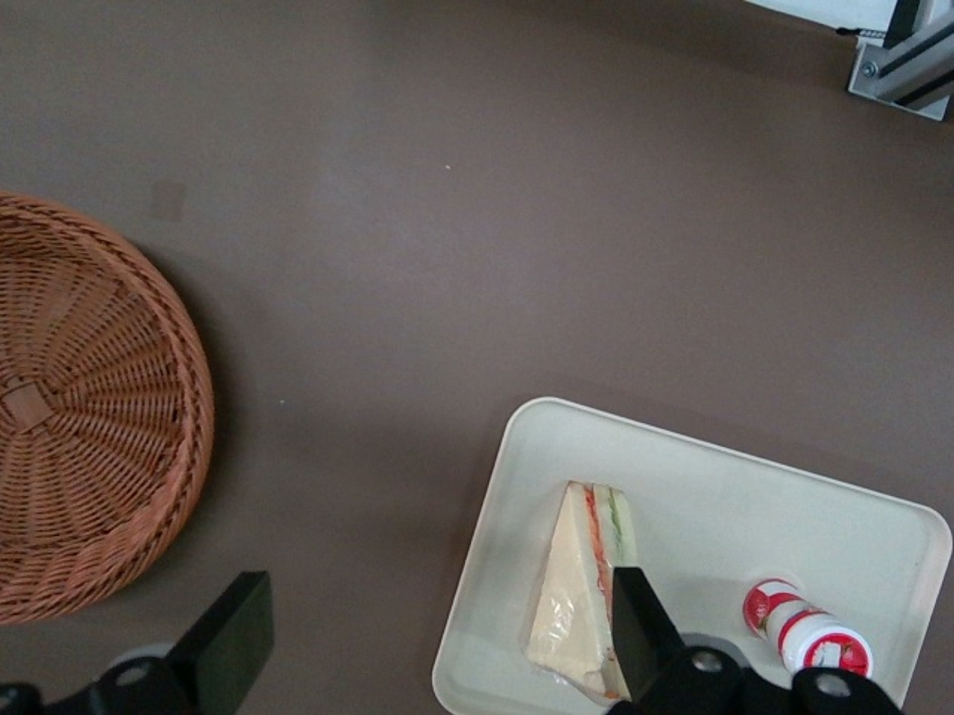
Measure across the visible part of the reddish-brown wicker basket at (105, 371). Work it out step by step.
Real size ≈ 25.0 cm
Edges: (106, 228), (106, 595)
Size in the image = 595 − 228 = 367 px
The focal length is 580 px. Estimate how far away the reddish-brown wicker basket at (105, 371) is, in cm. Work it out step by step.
Depth = focal length × real size / size in the image = 580 × 25.0 / 367 = 39.5 cm
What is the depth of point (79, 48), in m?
0.434
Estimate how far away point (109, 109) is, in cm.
43.6
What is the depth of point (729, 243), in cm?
46.1
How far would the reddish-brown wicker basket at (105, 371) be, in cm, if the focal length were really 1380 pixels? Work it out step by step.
Depth = focal length × real size / size in the image = 1380 × 25.0 / 367 = 94.0 cm
